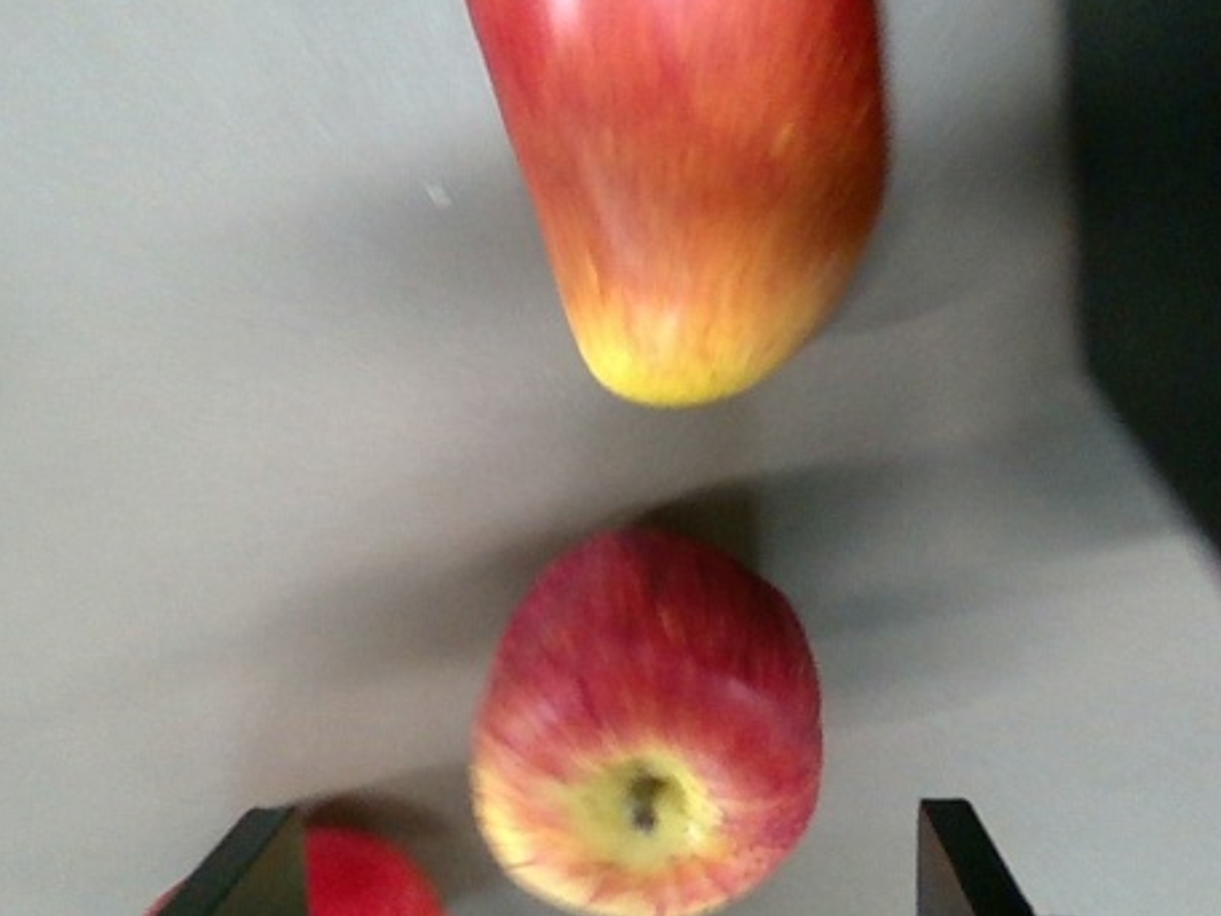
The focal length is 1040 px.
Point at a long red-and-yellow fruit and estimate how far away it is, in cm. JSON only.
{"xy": [676, 76], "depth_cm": 13.9}
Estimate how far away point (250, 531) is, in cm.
22.8
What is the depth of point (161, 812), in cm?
25.9
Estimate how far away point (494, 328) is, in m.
0.21
